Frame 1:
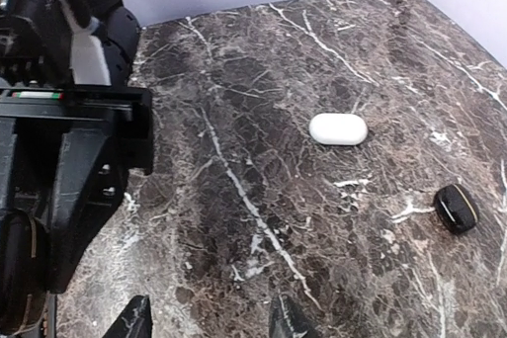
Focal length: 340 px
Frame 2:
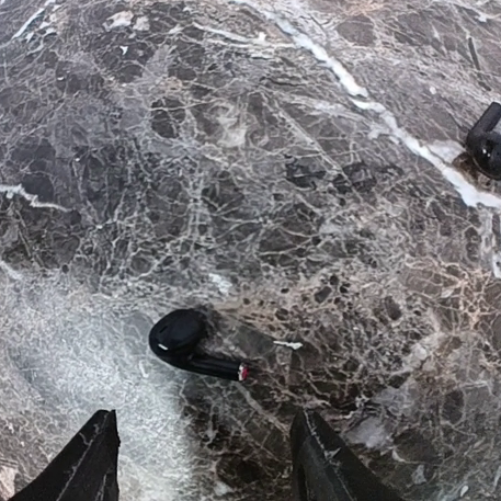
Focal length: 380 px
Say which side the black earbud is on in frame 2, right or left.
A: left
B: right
B
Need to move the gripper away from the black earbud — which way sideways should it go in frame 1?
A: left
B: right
B
